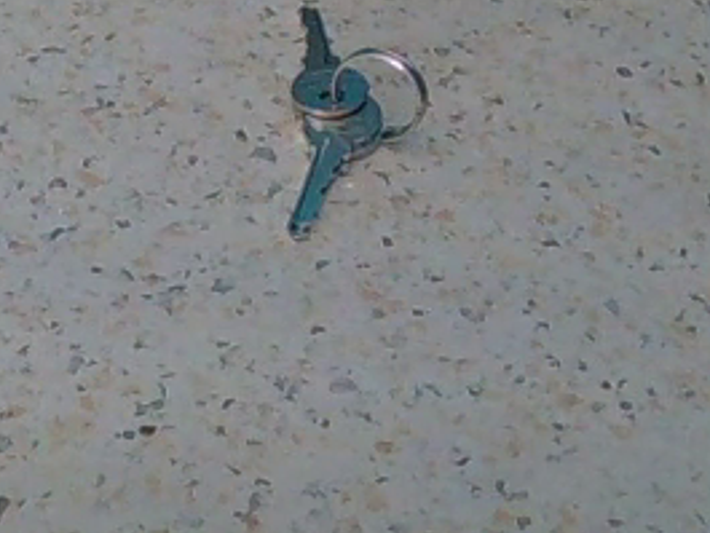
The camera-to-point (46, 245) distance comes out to 19.4 centimeters.
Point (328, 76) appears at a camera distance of 23.0 centimeters.
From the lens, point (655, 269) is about 21.8 centimeters away.
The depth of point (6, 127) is 21.0 centimeters.
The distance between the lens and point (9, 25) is 22.9 centimeters.
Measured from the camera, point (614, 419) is 19.5 centimeters away.
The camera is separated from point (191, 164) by 21.3 centimeters.
